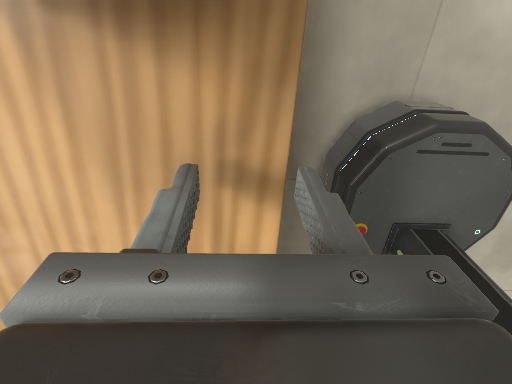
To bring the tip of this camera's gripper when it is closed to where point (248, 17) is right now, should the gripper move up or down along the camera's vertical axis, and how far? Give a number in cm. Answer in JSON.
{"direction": "up", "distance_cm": 8.0}

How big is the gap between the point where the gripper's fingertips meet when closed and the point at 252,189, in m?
0.026

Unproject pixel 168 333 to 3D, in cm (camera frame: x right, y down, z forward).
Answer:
(-1.7, 2.8, 5.6)

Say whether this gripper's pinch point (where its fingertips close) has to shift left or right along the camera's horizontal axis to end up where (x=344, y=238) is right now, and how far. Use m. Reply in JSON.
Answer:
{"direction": "right", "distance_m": 0.038}

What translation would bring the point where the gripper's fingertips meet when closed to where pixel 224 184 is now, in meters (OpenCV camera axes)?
(-0.016, 0.002, 0.022)

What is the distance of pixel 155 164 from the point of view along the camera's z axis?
177 millimetres

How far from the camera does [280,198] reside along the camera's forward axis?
194 mm

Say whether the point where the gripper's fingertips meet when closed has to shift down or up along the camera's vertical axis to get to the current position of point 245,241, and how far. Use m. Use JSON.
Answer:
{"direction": "down", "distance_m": 0.044}

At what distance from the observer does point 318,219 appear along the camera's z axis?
0.119 m

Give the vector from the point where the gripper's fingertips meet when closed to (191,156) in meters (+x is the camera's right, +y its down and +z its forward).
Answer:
(-0.035, -0.015, 0.011)

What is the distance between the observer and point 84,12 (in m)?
0.135

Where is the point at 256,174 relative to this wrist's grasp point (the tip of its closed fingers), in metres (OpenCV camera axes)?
(0.005, -0.005, 0.020)

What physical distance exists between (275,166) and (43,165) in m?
0.143

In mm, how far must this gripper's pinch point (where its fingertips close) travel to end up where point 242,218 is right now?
45

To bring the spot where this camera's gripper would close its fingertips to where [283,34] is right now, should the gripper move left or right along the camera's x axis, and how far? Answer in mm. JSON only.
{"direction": "right", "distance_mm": 19}

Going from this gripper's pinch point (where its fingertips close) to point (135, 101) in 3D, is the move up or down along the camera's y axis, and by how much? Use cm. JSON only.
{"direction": "up", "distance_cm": 4.4}

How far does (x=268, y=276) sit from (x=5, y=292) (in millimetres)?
263

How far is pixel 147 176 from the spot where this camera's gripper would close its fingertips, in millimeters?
67

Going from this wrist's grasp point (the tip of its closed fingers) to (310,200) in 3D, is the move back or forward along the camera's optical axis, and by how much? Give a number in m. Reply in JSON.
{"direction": "back", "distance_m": 0.032}
